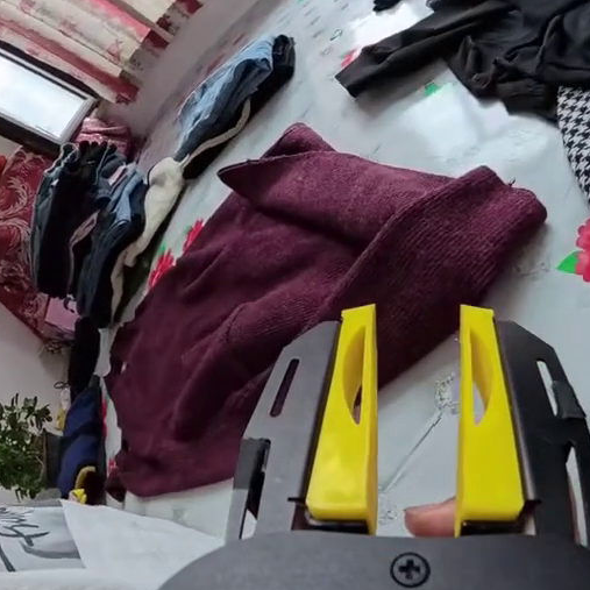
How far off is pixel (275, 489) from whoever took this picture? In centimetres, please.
6.7 cm
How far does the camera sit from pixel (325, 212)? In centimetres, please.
41.3 cm
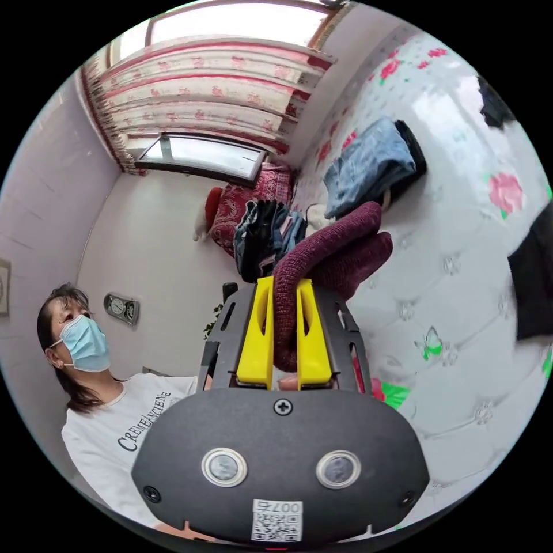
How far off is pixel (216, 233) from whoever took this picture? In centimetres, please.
173.6 cm
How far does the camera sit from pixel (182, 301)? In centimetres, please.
194.2 cm
